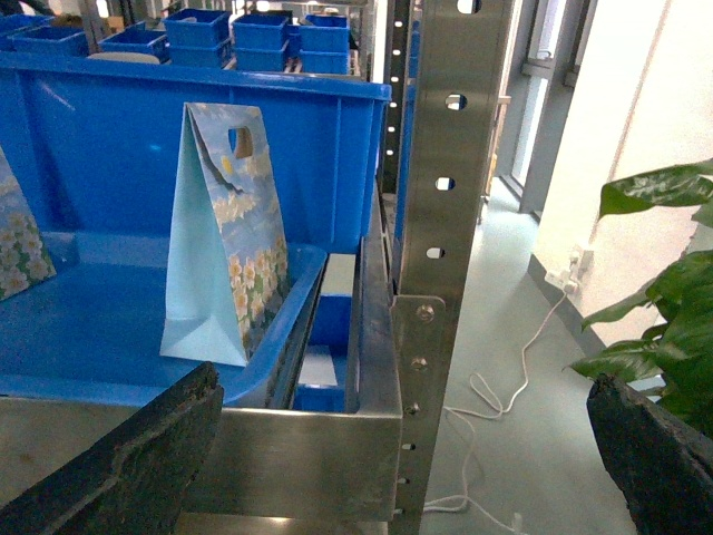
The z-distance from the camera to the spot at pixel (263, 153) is 333 mm.
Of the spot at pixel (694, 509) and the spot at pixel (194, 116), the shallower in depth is the spot at pixel (694, 509).
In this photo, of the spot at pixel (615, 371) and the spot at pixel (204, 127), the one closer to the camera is the spot at pixel (204, 127).
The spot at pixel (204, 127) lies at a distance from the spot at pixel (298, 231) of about 218 mm.
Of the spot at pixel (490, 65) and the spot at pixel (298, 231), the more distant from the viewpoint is the spot at pixel (298, 231).
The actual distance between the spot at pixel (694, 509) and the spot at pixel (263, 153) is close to 319 mm.
